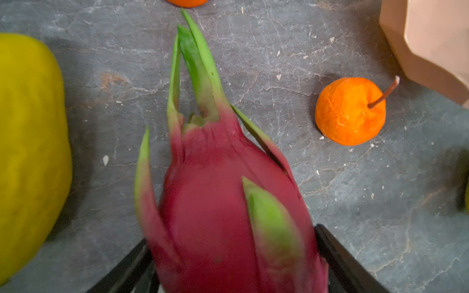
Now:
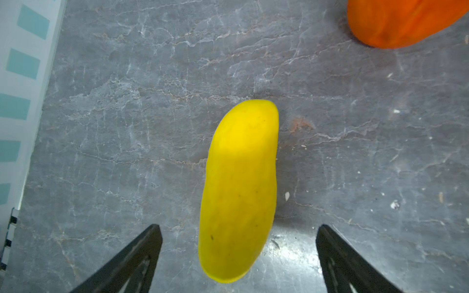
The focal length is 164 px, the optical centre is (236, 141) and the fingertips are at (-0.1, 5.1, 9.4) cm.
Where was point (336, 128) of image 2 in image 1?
[152, 81]
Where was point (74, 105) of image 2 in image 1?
out of view
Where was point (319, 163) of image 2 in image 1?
[138, 117]
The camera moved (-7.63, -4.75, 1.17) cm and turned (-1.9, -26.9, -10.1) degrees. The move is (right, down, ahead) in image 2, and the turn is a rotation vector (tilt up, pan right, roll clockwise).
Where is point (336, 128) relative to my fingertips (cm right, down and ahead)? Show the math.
Same point in image 1: (152, 81)
Lens distortion: small
Corrected for the turn = (152, 81) rotated by (1.9, 26.9, 10.1) degrees = (245, 75)
Shift in x = 245 - 336 = -91 px
Pixels from centre = 245 - 236 = 9 px
Depth = (focal length * move right - pixels from centre * move ahead) / shift = (164 * (-7.63) - 9 * 1.17) / (-91) = (-1251.32 - 10.53) / (-91) = -1261.85 / (-91) = 13.9 cm
Right of the camera = (x - centre x) * depth / focal length = (336 - 236) * 13.9 / 164 = 8.5 cm
Down from the camera = (y - centre y) * depth / focal length = (128 - 141) * 13.9 / 164 = -1.1 cm
Offset = (right, down, depth) - fingertips = (8.5, -1.1, 13.9) - (-0.1, 5.1, 9.4) = (8.6, -6.2, 4.5) cm
Would the fingertips close on that exact spot? no
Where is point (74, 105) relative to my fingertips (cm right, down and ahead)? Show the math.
Same point in image 1: out of view, so can't triangulate
Estimated depth ~ 19.4 cm
Right of the camera ~ -19.2 cm
Down from the camera ~ -4.0 cm
Offset = (right, down, depth) - fingertips = (-19.2, -4.0, 19.4) - (-0.1, 5.1, 9.4) = (-19.1, -9.1, 10.0) cm
Would the fingertips close on that exact spot? no
